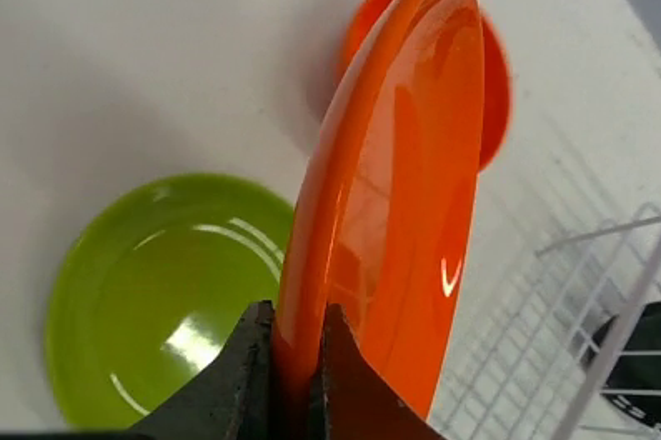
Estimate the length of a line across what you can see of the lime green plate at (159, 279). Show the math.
Actual span ≈ 13.3 cm
Opposite edges: (53, 387), (258, 187)
Span in the image = √((258 - 53)² + (387 - 187)²) = 286 px
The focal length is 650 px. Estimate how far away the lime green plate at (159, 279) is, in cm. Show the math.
Distance from the camera = focal length × actual span / span in the image = 650 × 13.3 / 286 = 30.2 cm
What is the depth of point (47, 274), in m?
0.297
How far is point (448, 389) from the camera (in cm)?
41.3
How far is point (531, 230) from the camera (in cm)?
45.8
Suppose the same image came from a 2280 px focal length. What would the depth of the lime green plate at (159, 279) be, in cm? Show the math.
Distance from the camera = focal length × actual span / span in the image = 2280 × 13.3 / 286 = 106.0 cm
